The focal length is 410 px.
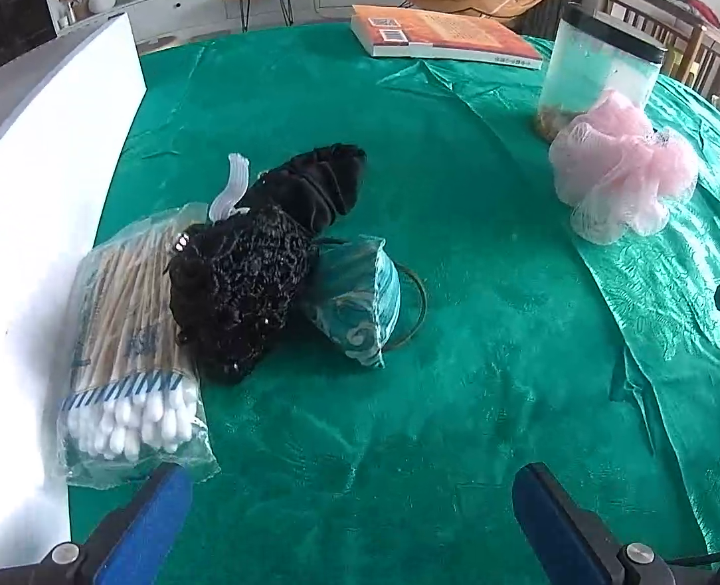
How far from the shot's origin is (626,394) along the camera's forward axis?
0.15 meters

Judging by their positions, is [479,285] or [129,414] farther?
[479,285]

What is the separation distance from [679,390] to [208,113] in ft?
1.25

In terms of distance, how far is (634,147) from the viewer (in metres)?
0.17

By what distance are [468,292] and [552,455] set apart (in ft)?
0.28

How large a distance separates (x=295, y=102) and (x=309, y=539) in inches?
12.27

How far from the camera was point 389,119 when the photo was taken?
0.29m

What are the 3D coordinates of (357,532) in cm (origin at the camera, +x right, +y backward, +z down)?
(-0.1, -12.1, 8.0)

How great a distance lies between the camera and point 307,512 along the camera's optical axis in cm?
12.4

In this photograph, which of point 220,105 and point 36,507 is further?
point 220,105

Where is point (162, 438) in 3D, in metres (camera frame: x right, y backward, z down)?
(-0.069, -0.123, 0.049)

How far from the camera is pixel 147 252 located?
177 millimetres

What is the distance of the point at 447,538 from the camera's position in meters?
0.12

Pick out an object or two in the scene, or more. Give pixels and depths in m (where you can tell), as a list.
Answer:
- green cloth-covered table [477,328]: 0.175 m
- long white cabinet [196,8]

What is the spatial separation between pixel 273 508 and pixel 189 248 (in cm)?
9.1

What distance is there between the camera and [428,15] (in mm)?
447

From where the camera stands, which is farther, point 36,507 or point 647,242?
point 647,242

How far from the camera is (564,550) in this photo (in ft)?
0.24
